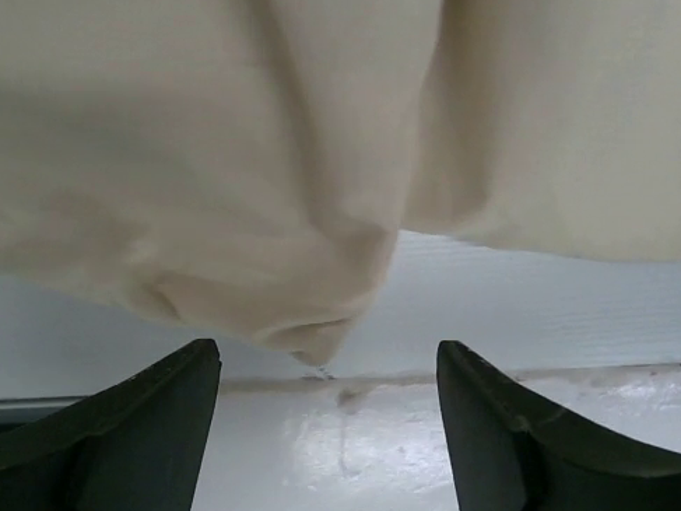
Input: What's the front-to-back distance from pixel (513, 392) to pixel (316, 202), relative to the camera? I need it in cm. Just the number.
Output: 9.0
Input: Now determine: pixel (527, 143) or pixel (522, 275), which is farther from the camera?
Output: pixel (522, 275)
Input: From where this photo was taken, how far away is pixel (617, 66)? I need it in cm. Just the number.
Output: 18.3
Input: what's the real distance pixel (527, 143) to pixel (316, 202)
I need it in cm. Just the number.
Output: 7.6
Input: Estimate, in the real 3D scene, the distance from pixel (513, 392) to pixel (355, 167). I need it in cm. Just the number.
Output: 10.2
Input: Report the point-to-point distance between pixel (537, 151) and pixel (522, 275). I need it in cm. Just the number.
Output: 5.2
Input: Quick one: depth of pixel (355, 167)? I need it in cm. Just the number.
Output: 18.2
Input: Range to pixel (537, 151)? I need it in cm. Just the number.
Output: 19.3
